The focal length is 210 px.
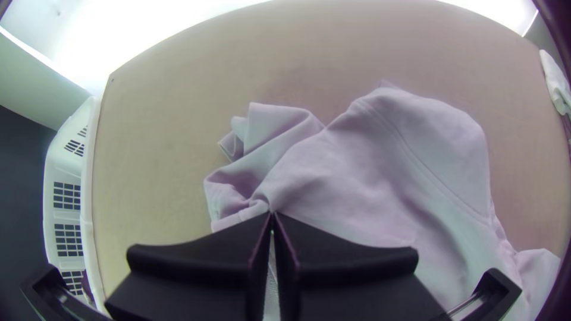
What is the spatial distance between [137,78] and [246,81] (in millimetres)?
188

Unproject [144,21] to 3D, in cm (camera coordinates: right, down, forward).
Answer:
(-33.4, -37.7, 36.3)

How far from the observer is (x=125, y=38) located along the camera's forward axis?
1.273 feet

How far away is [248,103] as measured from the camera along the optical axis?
0.602 feet

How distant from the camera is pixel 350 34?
178 millimetres

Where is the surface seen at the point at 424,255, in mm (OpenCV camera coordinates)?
(124, 74, 120)

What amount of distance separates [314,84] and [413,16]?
19.4 cm

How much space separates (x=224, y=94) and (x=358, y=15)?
0.614ft

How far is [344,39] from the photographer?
0.178m

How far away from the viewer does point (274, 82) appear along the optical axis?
183 millimetres

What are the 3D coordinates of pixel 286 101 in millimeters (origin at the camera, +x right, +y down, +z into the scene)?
(14, -56, 176)

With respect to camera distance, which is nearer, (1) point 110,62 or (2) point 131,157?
(2) point 131,157

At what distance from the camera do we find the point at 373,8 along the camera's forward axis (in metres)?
0.181

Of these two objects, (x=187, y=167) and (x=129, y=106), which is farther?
(x=129, y=106)

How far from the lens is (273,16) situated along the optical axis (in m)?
0.206

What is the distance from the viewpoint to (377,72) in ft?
0.535

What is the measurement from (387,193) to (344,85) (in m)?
0.100

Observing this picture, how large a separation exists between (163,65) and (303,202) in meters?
0.254

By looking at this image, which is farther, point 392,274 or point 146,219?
point 146,219

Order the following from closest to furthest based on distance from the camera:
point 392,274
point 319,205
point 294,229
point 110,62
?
point 392,274, point 294,229, point 319,205, point 110,62

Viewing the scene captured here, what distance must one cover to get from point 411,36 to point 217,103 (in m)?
0.238

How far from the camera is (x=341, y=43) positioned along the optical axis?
7.00 inches

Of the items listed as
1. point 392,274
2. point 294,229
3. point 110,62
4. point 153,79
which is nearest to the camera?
point 392,274
